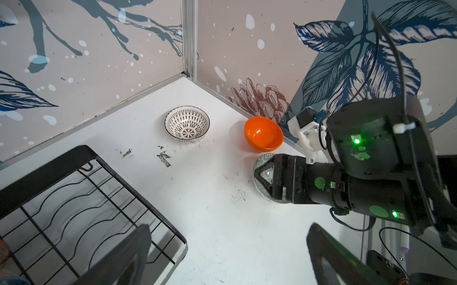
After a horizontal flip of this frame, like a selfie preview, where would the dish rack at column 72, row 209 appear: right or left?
right
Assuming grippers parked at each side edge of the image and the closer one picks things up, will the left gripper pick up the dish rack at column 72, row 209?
yes
